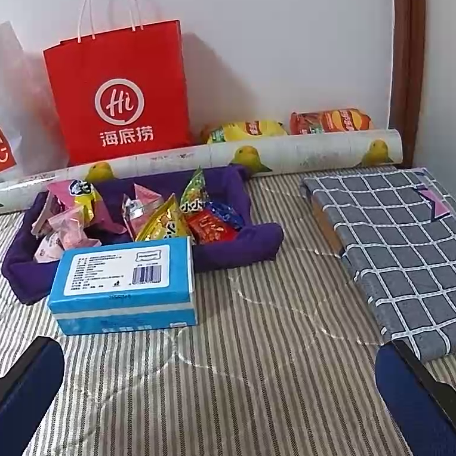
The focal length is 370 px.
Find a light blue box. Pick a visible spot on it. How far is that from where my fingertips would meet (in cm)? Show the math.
Where the fingertips would meet: pixel (223, 336), depth ≈ 12.9 cm
Light blue box: pixel (111, 288), depth ≈ 36.0 cm
Forward = object depth − fingertip depth = 36.0 − 12.9 = 23.1 cm
Right of the fingertips ≈ -11.2 cm
Down from the fingertips ≈ 1.8 cm
Straight-line distance = √(forward² + right² + down²) = √(23.1² + (-11.2)² + 1.8²) = 25.7 cm
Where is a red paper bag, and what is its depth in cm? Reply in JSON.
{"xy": [118, 86], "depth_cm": 55.6}
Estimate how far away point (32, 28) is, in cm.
56.9
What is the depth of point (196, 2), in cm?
59.3
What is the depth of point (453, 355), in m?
0.32
